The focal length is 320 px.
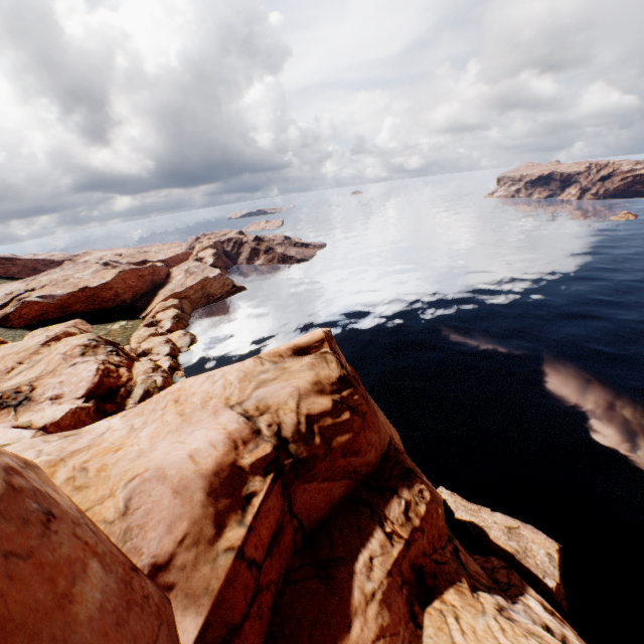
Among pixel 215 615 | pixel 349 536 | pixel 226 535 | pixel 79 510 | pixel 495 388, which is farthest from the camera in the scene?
pixel 495 388

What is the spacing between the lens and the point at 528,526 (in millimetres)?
26297

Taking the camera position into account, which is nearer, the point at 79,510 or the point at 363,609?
the point at 79,510

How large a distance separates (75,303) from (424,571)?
88317 mm

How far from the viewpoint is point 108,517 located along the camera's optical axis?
359 inches

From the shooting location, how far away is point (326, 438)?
13.8 metres

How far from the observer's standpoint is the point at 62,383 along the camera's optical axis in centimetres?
4384

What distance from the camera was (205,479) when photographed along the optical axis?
35.4 ft

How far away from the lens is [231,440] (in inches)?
480

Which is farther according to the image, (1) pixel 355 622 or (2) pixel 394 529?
(2) pixel 394 529

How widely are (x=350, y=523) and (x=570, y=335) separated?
53486 millimetres

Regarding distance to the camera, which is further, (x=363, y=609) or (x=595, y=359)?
(x=595, y=359)

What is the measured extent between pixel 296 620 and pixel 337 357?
36.5 ft

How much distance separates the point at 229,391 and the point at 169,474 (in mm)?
5002

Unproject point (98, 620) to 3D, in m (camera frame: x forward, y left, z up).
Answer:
(3.62, 2.51, -3.35)

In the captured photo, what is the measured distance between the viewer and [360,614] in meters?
10.4

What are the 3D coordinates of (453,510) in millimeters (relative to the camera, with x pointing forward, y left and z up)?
(28359, -11565, -16617)

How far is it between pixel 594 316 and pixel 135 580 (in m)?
69.9

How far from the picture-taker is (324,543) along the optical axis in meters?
12.2

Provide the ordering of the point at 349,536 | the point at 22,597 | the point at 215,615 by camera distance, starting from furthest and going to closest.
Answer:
the point at 349,536 → the point at 215,615 → the point at 22,597

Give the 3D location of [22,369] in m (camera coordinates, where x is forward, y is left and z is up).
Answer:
(49.22, 45.76, -7.31)

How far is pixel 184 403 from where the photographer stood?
49.3 ft

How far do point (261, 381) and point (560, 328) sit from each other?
183 feet
